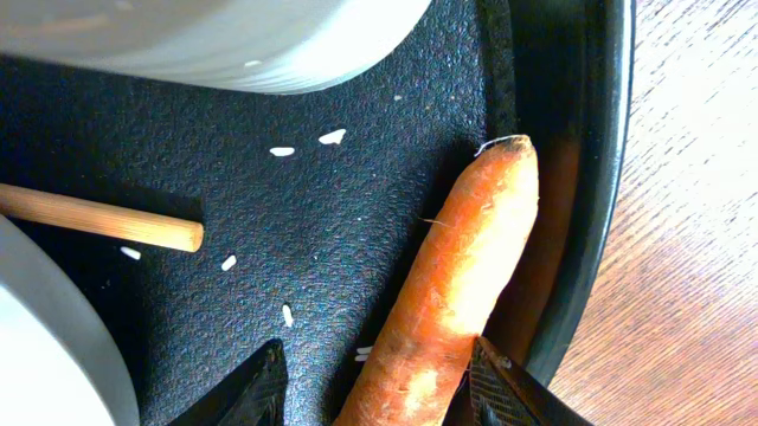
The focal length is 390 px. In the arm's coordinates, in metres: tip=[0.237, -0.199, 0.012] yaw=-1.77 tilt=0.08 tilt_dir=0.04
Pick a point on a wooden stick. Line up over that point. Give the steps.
Wooden stick: at (96, 219)
Where the gripper would land: (377, 330)
Gap right in the picture ≈ -0.075 m
Gap up in the picture ≈ 0.028 m
Picture right, in the arm's axes = (cos(yaw), sin(yaw)) = (cos(-1.77), sin(-1.77)) = (-0.198, -0.980)
Picture up, in the arm's axes = (-sin(yaw), cos(yaw)) = (0.980, -0.198)
Move = gap right * picture right + gap up * picture up = -0.075 * (-0.198, -0.980) + 0.028 * (0.980, -0.198) = (0.042, 0.068) m
Goal = tip + move = (0.237, -0.199) + (0.042, 0.068) = (0.279, -0.131) m
Distance to move = sqrt(0.042^2 + 0.068^2) = 0.080 m
Already lined up (within 0.02 m)? 0.080 >= 0.02, so no
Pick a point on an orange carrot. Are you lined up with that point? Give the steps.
Orange carrot: at (456, 278)
Where the gripper would land: (377, 330)
Gap right in the picture ≈ 0.019 m
Gap up in the picture ≈ 0.019 m
Picture right, in the arm's axes = (cos(yaw), sin(yaw)) = (cos(-1.77), sin(-1.77)) = (-0.198, -0.980)
Picture up, in the arm's axes = (-sin(yaw), cos(yaw)) = (0.980, -0.198)
Move = gap right * picture right + gap up * picture up = 0.019 * (-0.198, -0.980) + 0.019 * (0.980, -0.198) = (0.015, -0.022) m
Goal = tip + move = (0.237, -0.199) + (0.015, -0.022) = (0.252, -0.221) m
Distance to move = sqrt(0.015^2 + (-0.022)^2) = 0.027 m
Lined up (within 0.02 m)? 0.027 >= 0.02, so no
